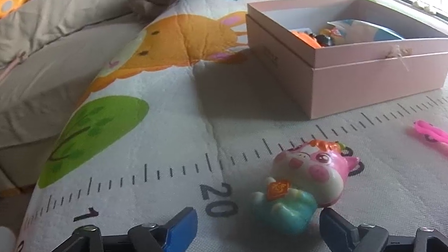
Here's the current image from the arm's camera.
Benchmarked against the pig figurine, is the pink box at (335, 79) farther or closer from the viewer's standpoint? Farther
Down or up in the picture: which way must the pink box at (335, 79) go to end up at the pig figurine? Down
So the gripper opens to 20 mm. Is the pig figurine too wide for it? Yes
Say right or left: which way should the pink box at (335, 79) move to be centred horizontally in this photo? Left
